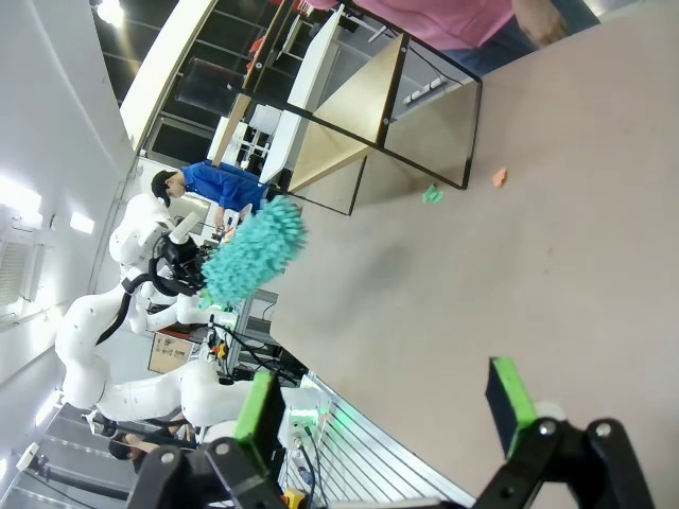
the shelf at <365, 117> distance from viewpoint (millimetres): 527
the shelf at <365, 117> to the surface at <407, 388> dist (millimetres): 396
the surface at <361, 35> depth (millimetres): 2169
